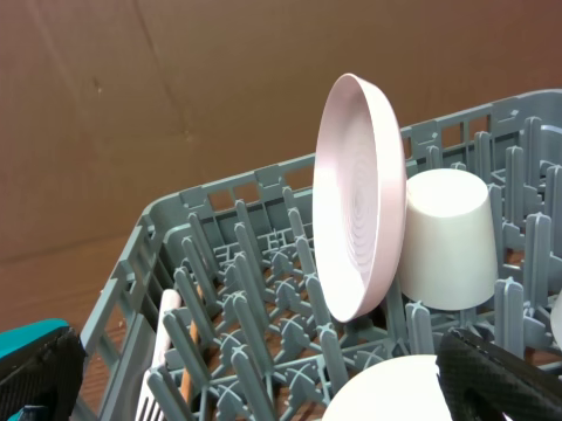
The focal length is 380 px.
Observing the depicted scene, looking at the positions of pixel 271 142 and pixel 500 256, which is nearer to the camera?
pixel 500 256

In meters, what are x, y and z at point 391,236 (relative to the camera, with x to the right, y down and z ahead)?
(0.061, 0.015, 0.214)

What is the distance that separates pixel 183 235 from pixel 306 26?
332mm

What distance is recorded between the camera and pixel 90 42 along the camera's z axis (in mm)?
516

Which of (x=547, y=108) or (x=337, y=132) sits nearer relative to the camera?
(x=337, y=132)

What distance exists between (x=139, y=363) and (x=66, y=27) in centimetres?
46.8

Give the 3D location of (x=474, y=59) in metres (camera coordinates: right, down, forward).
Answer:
(0.278, -0.218, 0.557)

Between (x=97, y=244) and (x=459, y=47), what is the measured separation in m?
0.653

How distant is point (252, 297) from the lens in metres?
0.328

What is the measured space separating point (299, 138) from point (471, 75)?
0.266m

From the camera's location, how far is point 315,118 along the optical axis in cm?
58.3

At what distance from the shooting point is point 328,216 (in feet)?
1.198

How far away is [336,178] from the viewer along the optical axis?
1.188ft

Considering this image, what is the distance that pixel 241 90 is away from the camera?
1.834ft

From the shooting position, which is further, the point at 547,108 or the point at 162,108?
the point at 162,108

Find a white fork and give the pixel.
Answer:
[164,339]

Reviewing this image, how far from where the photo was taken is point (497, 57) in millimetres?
558

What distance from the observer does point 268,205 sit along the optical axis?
0.468 meters
